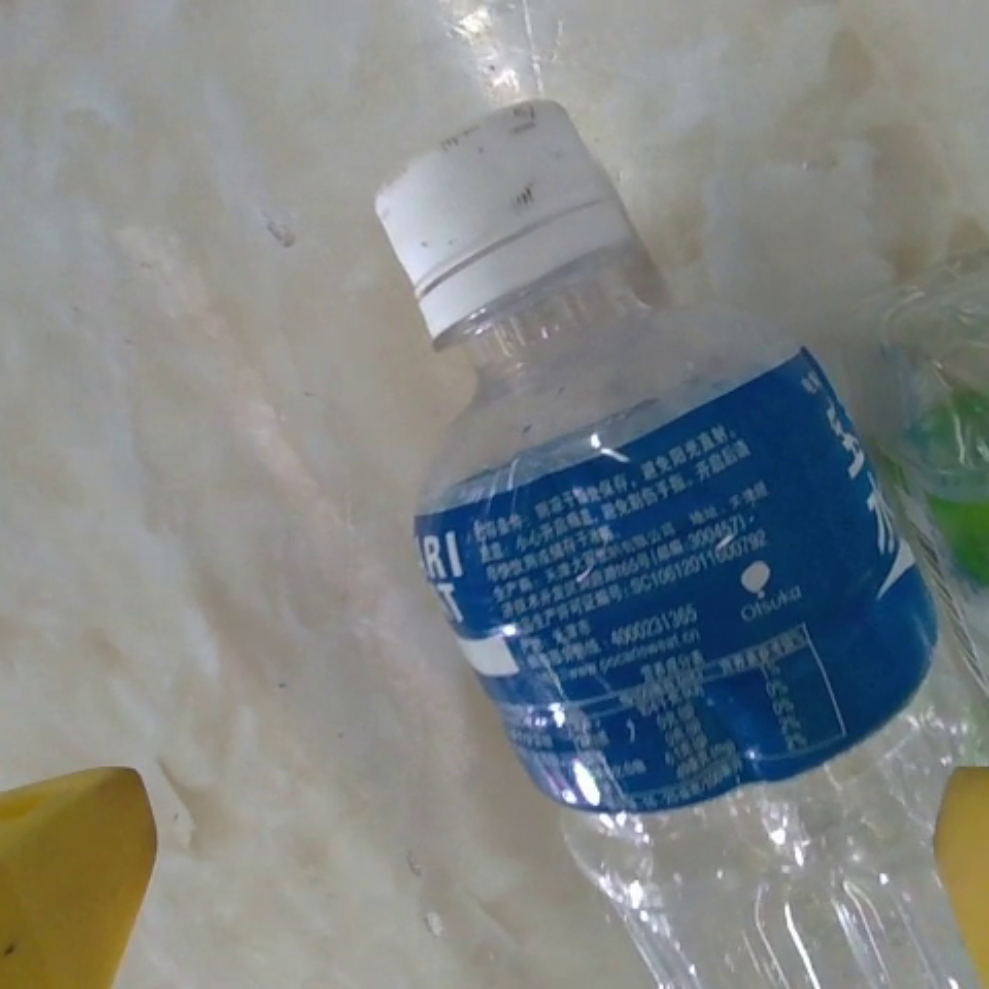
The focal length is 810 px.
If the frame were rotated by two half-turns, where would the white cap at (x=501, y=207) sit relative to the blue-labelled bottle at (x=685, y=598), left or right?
left
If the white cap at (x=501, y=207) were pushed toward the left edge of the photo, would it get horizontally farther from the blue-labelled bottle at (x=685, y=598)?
yes
